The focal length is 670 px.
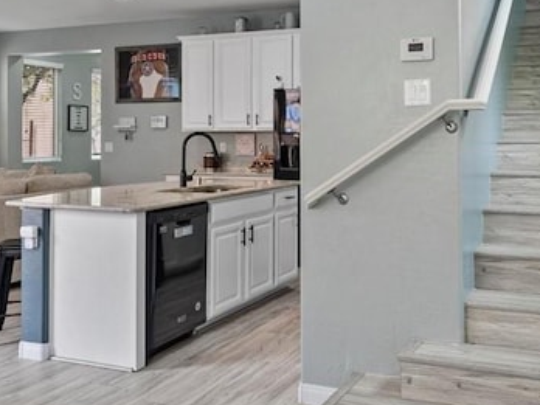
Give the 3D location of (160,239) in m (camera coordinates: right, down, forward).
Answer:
(-0.60, 0.20, 3.80)

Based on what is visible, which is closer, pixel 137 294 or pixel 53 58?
pixel 137 294

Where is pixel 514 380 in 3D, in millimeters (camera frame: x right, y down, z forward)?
(924, 674, 2495)

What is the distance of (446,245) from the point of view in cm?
276

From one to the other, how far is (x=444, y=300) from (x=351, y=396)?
55cm

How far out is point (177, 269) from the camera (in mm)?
3961

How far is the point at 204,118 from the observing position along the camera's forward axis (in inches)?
285

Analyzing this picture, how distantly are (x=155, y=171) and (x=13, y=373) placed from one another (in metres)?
4.42

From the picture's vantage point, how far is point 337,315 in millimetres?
3008

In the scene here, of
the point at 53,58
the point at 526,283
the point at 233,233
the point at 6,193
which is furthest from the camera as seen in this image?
the point at 53,58

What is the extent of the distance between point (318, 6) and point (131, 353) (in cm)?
207

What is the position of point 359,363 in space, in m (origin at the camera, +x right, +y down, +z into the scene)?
(0.40, 0.71, 2.98)

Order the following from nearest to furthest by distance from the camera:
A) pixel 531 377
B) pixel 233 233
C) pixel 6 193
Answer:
pixel 531 377, pixel 233 233, pixel 6 193

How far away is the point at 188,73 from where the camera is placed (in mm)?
7254

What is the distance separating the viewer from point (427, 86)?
2740 mm

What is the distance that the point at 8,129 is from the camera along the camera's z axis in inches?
352

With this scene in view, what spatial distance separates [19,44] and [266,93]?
3.76m

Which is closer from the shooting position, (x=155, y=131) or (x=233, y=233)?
(x=233, y=233)

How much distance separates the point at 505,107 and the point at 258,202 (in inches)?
73.0

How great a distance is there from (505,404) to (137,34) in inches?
257

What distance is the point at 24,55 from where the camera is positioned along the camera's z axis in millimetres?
8765

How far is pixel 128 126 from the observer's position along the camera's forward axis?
8.02 m

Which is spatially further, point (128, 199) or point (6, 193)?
point (6, 193)
